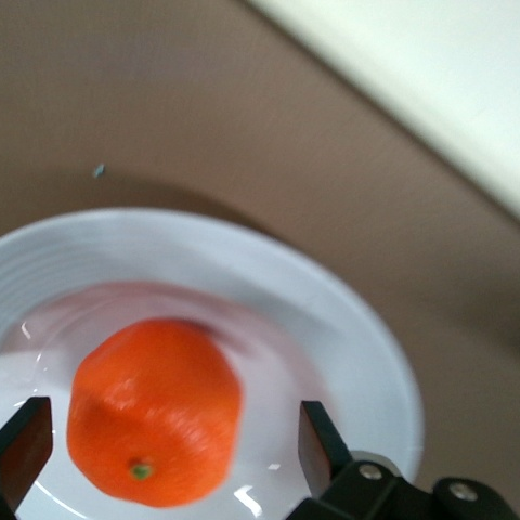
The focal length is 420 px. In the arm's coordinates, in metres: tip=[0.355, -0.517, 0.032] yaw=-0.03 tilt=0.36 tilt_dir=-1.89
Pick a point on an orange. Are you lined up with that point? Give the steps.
Orange: at (157, 412)
Where the gripper would land: (176, 423)
Offset right in the image ≈ -0.005 m
Offset up in the image ≈ 0.018 m
Image right, in the arm's axes = (cos(yaw), sin(yaw)) = (cos(-0.03), sin(-0.03)) = (1.000, -0.030)
Image up, in the arm's axes = (-sin(yaw), cos(yaw)) = (0.030, 1.000)
Move = offset right × image right + offset up × image up = -0.005 × (1.000, -0.030) + 0.018 × (0.030, 1.000) = (-0.004, 0.018) m
New position = tip + move = (0.355, -0.517) + (-0.004, 0.018) = (0.351, -0.499) m
Distance to move = √((-0.004)² + 0.018²) = 0.018 m
Lined up (within 0.02 m)? 0.018 < 0.02, so yes
